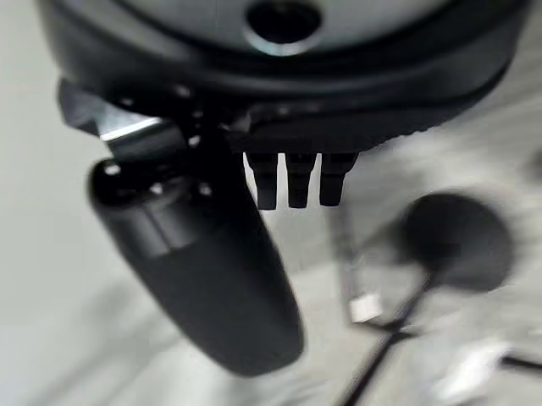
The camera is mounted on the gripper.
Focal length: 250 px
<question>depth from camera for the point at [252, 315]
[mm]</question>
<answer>Maybe 79 millimetres.</answer>
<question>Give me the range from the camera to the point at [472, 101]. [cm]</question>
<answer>I'd say 6.1 centimetres.</answer>
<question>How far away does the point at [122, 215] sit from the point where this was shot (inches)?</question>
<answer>Around 2.2 inches.</answer>
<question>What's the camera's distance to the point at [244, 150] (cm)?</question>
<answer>Depth: 7.6 centimetres.</answer>
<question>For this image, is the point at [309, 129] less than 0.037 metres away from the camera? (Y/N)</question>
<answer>N</answer>
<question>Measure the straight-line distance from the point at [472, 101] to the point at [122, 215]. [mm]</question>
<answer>Roughly 85 millimetres.</answer>
